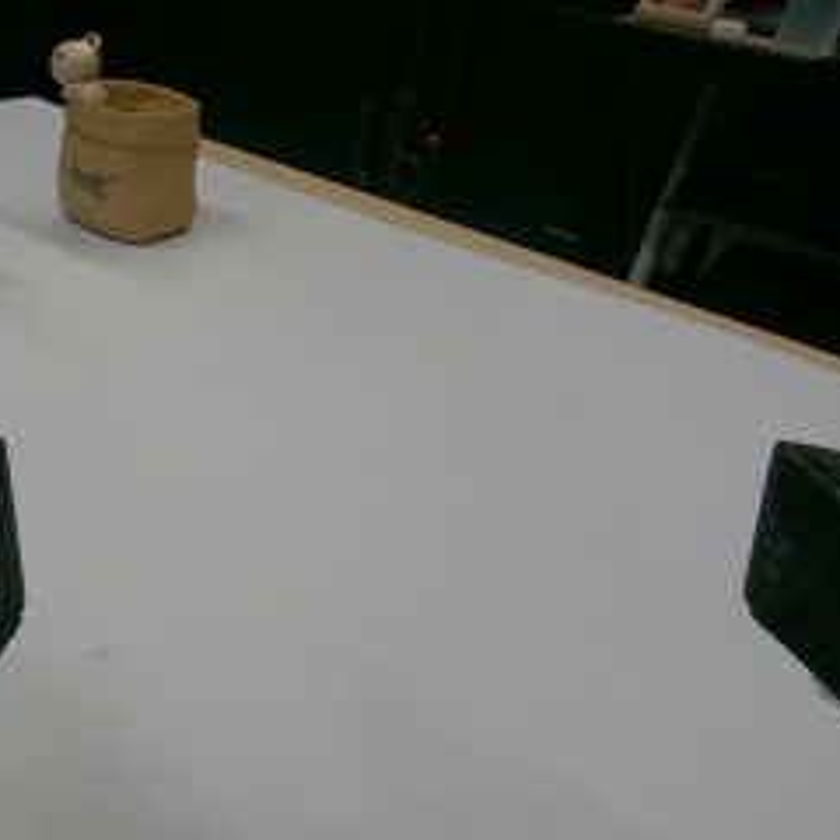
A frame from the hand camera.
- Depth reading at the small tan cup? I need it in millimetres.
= 417
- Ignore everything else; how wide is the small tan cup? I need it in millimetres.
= 78
